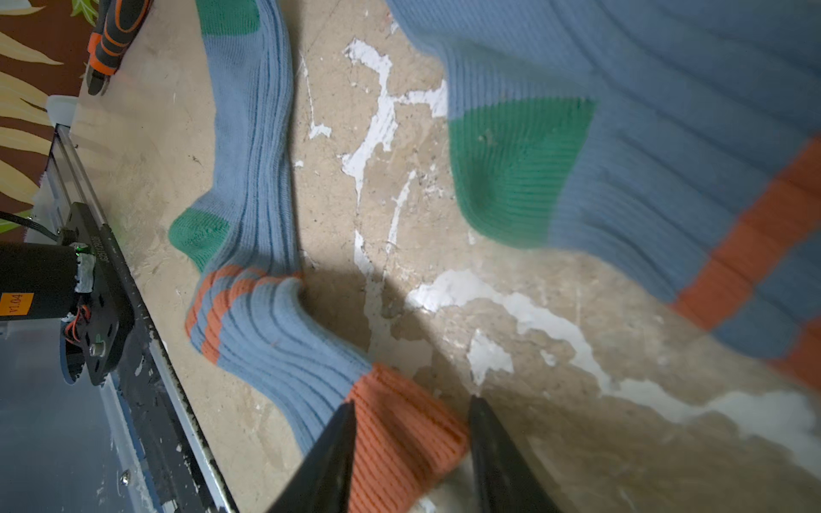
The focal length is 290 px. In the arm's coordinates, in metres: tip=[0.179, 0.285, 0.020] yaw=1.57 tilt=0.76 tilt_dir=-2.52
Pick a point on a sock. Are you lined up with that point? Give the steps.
Sock: at (634, 116)
Going straight down, the gripper lands at: (410, 419)
Gap right in the picture ≈ 0.066 m
Gap up in the picture ≈ 0.083 m
Picture right, in the arm's axes = (cos(yaw), sin(yaw)) = (cos(1.57), sin(1.57)) = (0.001, 1.000)
Picture up, in the arm's axes = (-sin(yaw), cos(yaw)) = (-1.000, 0.001)
Move = gap right × picture right + gap up × picture up = 0.066 × (0.001, 1.000) + 0.083 × (-1.000, 0.001) = (-0.083, 0.066) m
Target = tip + move = (0.179, 0.285) + (-0.083, 0.066) = (0.096, 0.351) m
Distance to move = √((-0.083)² + 0.066²) = 0.106 m
Lined up (within 0.02 m)? 0.106 ≥ 0.02, so no
